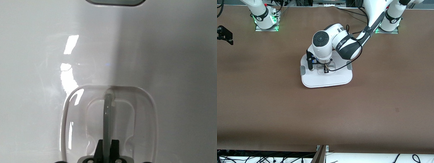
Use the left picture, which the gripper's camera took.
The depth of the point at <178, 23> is 20 centimetres.
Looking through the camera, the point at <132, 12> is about 20 centimetres away.
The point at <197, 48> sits 20 centimetres from the camera.
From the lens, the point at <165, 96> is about 21 centimetres away.
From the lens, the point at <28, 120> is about 22 centimetres away.
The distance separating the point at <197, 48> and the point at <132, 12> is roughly 9 centimetres.
